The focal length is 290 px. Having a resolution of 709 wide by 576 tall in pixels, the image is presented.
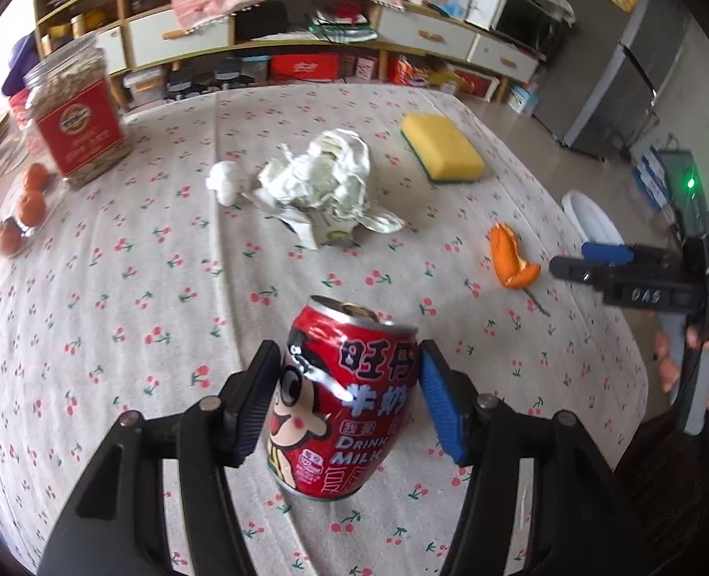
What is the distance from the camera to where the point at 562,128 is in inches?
44.93

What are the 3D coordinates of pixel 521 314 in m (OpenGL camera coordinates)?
(0.139, -0.023, -0.211)

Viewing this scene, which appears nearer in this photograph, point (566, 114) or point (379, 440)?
point (379, 440)

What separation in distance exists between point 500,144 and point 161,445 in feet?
1.56

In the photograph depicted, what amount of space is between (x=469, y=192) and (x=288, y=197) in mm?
182

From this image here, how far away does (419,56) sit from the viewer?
940 mm

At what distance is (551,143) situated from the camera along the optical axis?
1186 millimetres

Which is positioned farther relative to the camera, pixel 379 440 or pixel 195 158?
pixel 195 158

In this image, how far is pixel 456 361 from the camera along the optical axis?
0.18 meters

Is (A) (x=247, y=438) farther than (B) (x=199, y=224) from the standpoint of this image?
No

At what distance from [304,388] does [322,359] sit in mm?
13

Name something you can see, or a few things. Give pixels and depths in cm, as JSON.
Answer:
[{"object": "table", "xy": [124, 307], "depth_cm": 15.1}]

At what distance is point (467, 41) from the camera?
2.784 ft

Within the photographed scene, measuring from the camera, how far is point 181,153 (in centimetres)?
21.9

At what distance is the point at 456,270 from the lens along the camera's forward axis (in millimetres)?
219

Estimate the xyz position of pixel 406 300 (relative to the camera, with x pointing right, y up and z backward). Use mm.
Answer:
(36, -9, -198)

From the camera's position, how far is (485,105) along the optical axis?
1.17 meters

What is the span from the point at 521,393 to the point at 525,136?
1.46 meters
